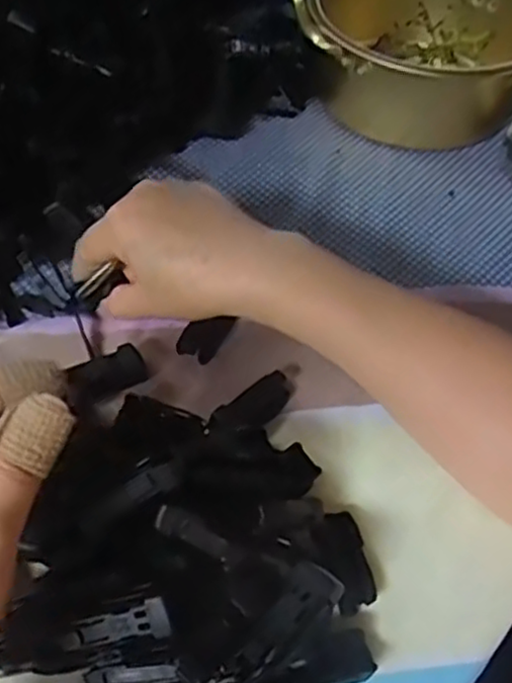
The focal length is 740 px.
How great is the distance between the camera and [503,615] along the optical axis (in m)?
0.345

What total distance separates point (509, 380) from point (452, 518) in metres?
0.078

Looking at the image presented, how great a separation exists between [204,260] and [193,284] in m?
0.015

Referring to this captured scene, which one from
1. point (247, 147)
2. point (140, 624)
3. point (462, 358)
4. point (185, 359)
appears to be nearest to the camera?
point (140, 624)

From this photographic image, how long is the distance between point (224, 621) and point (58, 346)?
0.200 metres

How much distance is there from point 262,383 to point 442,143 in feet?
0.990

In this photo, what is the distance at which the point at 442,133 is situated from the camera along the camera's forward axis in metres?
0.585

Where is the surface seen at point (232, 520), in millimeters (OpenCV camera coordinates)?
(-10, 75, 305)

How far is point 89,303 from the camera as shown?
1.405ft

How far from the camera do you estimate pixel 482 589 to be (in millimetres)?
351

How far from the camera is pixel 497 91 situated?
1.782ft

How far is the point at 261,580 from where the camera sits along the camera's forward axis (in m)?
0.306

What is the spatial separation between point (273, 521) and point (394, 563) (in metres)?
0.074

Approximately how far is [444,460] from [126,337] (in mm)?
191

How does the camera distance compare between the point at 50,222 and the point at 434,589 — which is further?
the point at 50,222

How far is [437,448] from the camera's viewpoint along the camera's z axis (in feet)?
1.203

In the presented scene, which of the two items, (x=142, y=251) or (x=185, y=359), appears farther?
(x=185, y=359)

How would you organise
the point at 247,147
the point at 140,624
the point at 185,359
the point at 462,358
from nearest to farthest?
1. the point at 140,624
2. the point at 462,358
3. the point at 185,359
4. the point at 247,147

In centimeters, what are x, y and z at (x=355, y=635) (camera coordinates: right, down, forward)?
(4.5, 13.2, 32.1)

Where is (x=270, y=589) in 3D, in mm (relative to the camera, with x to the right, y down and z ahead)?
(6, 105, 304)

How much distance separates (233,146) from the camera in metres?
0.558

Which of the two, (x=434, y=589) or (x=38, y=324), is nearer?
(x=434, y=589)

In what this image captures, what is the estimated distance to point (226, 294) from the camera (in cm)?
36.4
